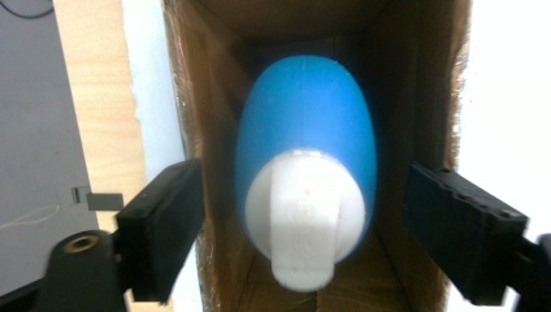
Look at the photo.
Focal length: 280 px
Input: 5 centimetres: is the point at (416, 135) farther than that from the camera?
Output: yep
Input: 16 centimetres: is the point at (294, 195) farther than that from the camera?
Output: nope
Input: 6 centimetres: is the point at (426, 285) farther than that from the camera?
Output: yep
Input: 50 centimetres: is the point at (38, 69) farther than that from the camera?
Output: yep
